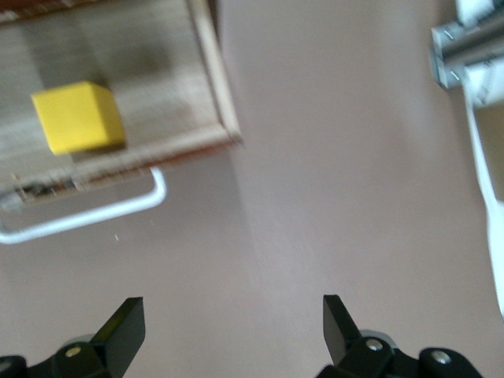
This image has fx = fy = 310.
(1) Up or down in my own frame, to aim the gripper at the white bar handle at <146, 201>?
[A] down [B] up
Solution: B
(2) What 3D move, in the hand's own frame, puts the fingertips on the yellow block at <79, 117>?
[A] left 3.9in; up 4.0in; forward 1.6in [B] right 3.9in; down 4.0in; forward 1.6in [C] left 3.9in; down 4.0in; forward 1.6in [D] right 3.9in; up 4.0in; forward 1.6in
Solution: A
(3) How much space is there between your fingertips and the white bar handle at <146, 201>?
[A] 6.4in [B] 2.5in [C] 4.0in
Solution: A
